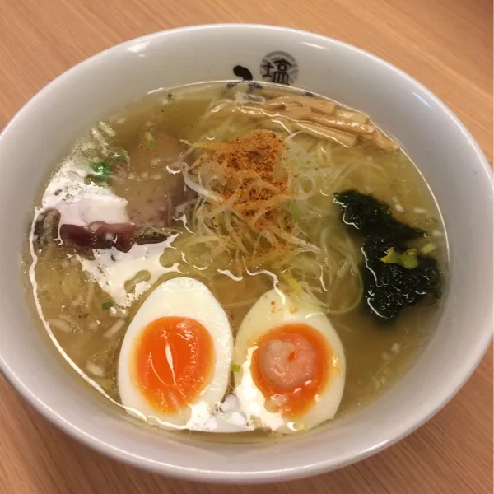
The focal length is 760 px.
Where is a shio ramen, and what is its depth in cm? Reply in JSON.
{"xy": [235, 260], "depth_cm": 30.3}
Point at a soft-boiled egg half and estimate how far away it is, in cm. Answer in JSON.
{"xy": [176, 356], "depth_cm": 27.3}
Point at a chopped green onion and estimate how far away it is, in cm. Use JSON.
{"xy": [401, 258], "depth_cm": 29.1}
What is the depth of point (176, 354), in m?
0.273
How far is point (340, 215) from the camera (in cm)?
31.2
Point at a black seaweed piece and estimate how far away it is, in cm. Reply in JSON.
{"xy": [373, 216], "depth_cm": 30.6}
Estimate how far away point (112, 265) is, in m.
0.300
